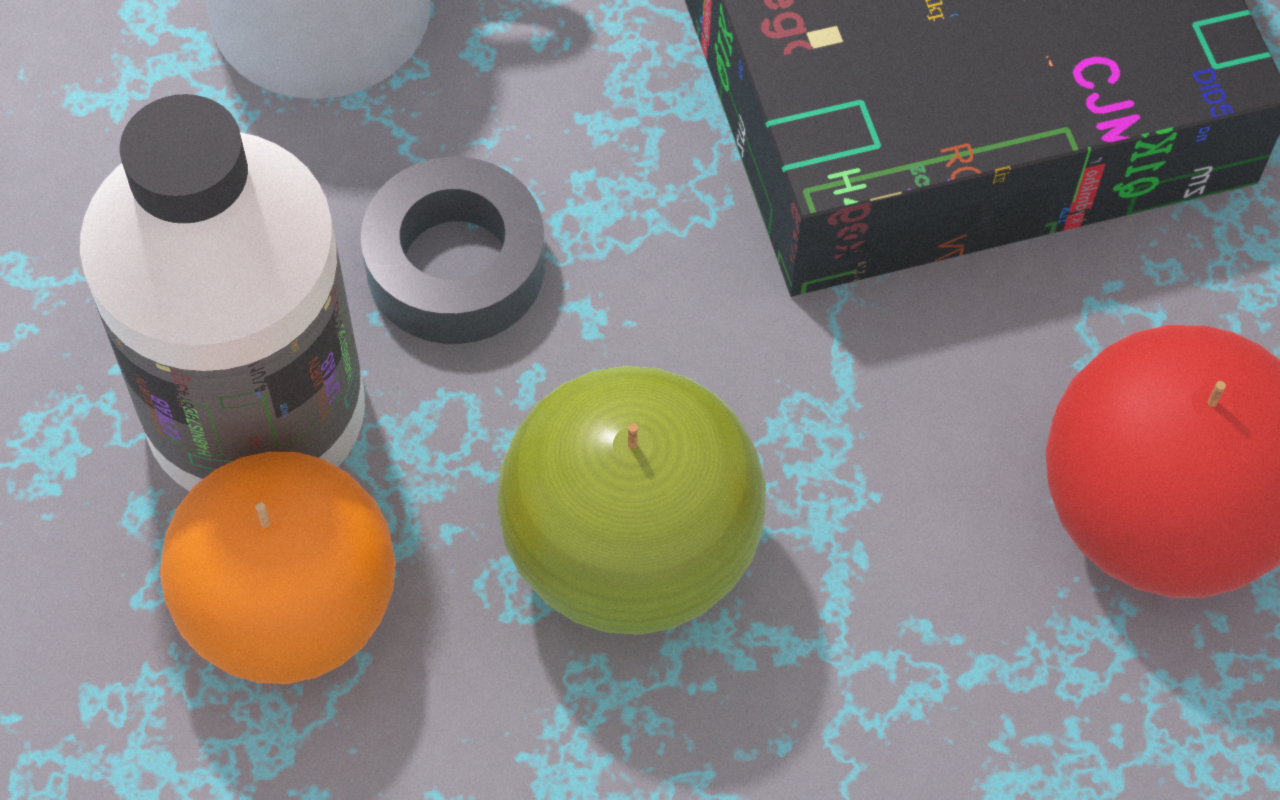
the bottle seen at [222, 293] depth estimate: 24 inches.
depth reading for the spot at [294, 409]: 27 inches.
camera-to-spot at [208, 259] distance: 24 inches.
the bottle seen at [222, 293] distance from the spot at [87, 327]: 5 inches.
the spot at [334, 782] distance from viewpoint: 27 inches.
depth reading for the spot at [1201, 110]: 29 inches.
